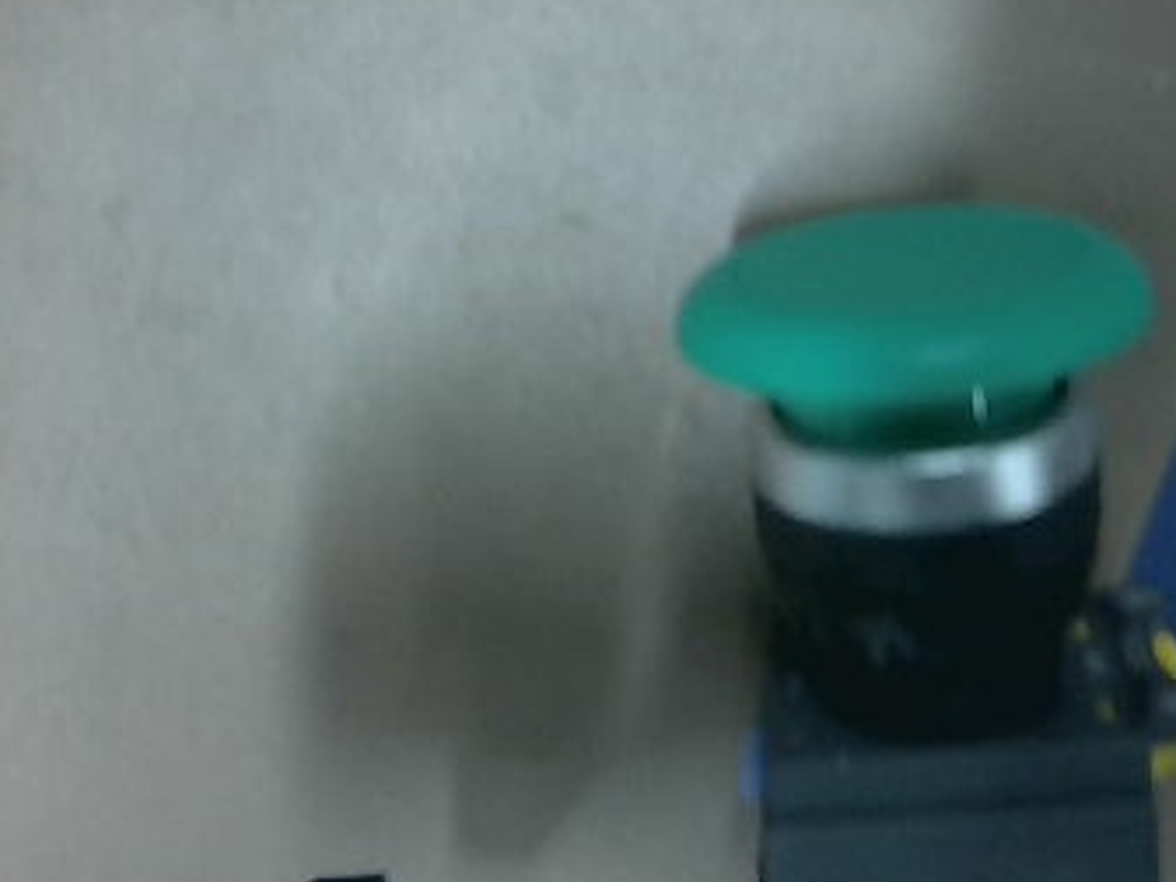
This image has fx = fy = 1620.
Q1. How long does the green button measure from end to end?
a) 0.04 m
b) 0.02 m
A1. a)

Q2. What's the range from the camera to the green button?
a) 0.12 m
b) 0.52 m
c) 0.25 m
d) 0.06 m
A2. a)

